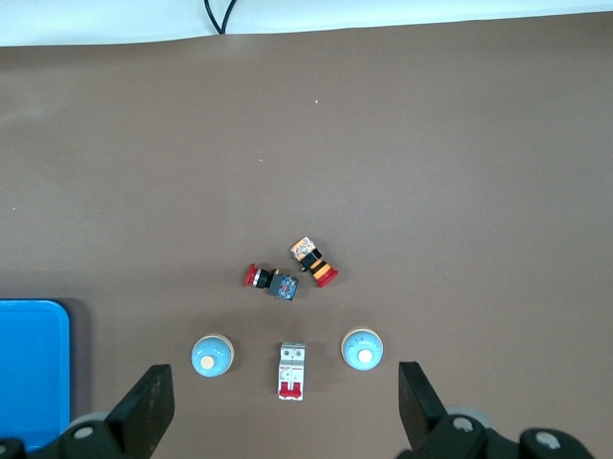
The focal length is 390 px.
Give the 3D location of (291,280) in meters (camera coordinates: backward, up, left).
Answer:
(-0.581, -0.076, 0.023)

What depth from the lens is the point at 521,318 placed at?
600 mm

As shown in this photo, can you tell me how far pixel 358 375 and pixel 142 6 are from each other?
0.69 meters

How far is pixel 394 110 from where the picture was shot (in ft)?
2.00

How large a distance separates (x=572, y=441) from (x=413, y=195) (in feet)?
1.75

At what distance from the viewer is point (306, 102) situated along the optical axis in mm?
611

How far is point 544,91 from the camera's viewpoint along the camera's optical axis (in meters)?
0.60

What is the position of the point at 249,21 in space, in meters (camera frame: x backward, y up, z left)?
(-0.616, 0.336, 0.092)

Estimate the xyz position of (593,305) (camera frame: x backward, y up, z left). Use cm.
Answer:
(-59.8, -12.1, -45.6)

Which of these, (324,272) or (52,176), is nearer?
(324,272)

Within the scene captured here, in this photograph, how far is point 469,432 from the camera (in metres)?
0.10

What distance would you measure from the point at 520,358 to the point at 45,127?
33.33 inches

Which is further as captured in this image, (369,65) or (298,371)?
(369,65)

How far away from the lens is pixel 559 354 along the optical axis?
1.964 feet

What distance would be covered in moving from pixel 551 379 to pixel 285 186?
521 mm

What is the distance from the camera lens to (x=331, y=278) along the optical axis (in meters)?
0.58

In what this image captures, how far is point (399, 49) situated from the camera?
609 mm

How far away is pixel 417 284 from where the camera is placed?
0.60 metres

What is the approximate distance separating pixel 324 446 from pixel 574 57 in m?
0.74

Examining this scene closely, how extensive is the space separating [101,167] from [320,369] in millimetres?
477

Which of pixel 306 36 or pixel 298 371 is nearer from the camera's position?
pixel 298 371
